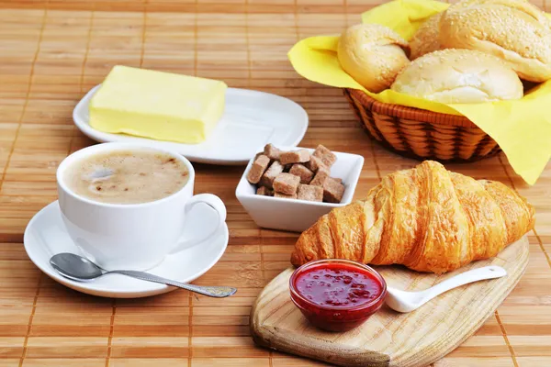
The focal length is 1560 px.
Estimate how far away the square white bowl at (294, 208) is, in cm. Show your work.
Endpoints: (234, 192), (357, 183)
Actual size ≈ 9.4 cm
Apparent size = √((357 - 234)² + (192 - 183)²) = 123 px
Depth = focal length × actual size / apparent size = 1560 × 9.4 / 123 = 119.2 cm
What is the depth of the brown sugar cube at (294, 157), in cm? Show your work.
Endpoints: (278, 158), (310, 155)
Actual size ≈ 2.5 cm
Apparent size = √((310 - 278)² + (158 - 155)²) = 32 px
Depth = focal length × actual size / apparent size = 1560 × 2.5 / 32 = 121.9 cm
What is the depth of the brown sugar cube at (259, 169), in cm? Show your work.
Endpoints: (266, 155), (250, 183)
Actual size ≈ 2.5 cm
Apparent size = √((266 - 250)² + (183 - 155)²) = 32 px
Depth = focal length × actual size / apparent size = 1560 × 2.5 / 32 = 121.9 cm
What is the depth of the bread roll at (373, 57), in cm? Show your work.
Endpoints: (344, 31), (398, 73)
Actual size ≈ 5.8 cm
Apparent size = √((398 - 344)² + (73 - 31)²) = 68 px
Depth = focal length × actual size / apparent size = 1560 × 5.8 / 68 = 133.1 cm
